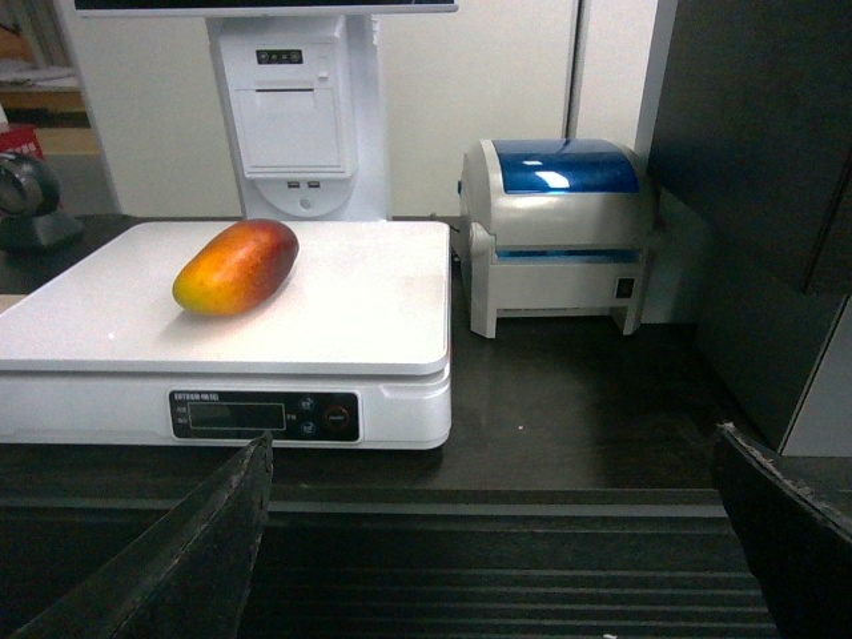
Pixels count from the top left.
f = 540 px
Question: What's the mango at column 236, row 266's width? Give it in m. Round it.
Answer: Approximately 0.06 m

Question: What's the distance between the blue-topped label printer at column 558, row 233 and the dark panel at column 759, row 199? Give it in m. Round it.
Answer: Approximately 0.19 m

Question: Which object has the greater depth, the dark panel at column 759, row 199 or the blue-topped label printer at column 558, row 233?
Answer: The blue-topped label printer

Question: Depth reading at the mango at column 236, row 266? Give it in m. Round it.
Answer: Approximately 0.39 m

